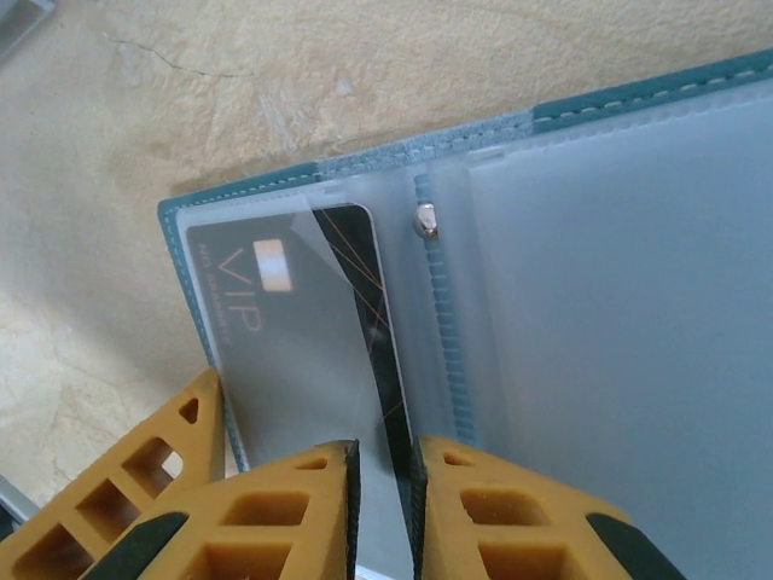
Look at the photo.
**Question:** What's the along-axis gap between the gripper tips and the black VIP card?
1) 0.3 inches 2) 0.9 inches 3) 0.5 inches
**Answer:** 2

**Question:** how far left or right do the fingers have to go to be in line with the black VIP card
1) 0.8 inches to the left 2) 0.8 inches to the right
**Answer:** 1

